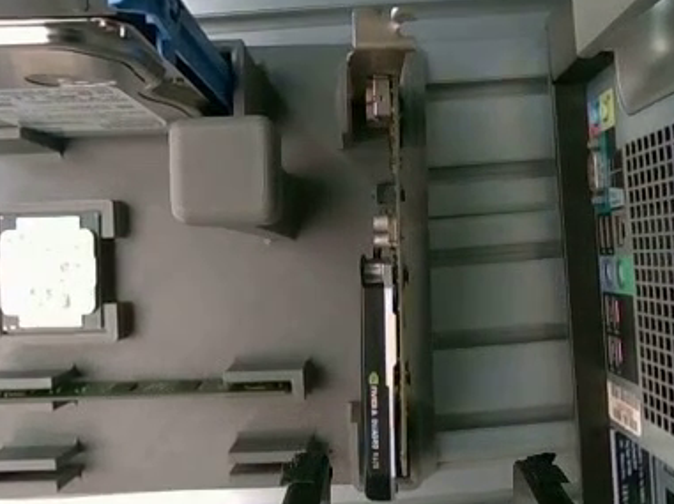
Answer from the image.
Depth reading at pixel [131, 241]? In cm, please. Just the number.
33.6

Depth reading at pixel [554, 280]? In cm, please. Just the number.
32.9

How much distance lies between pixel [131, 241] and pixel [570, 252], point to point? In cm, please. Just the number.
20.4

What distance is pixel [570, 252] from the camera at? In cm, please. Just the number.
31.2

